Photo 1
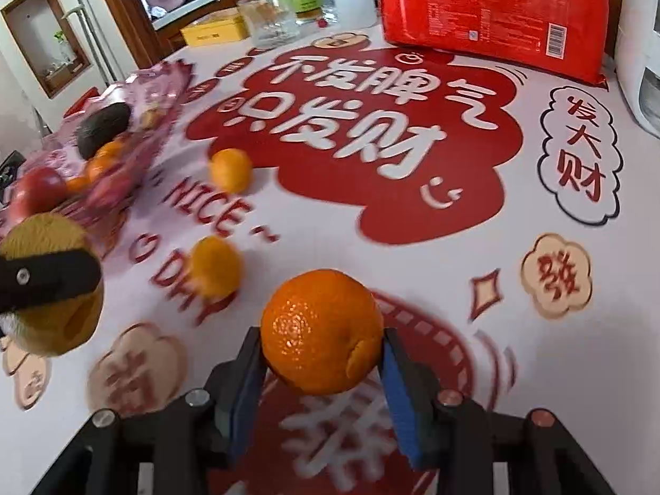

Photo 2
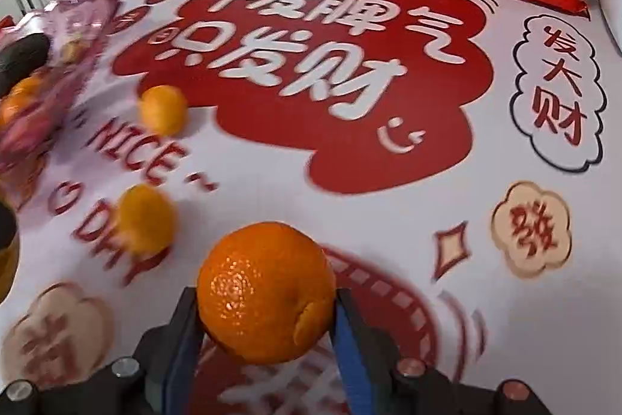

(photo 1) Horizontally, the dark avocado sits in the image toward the left.
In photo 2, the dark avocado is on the left.
